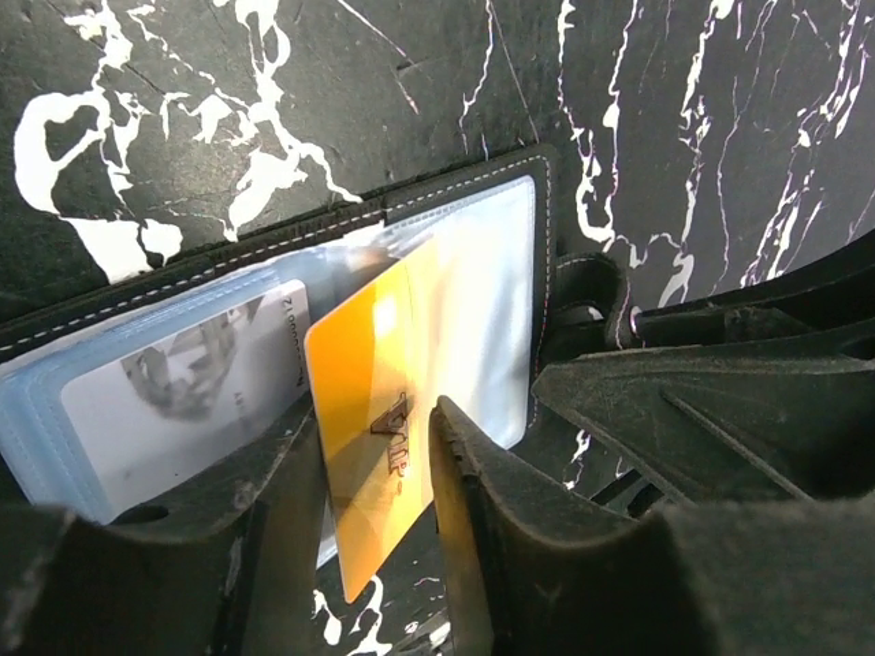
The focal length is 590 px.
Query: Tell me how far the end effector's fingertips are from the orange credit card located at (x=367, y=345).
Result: 2.1 cm
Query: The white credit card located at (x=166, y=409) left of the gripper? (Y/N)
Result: Y
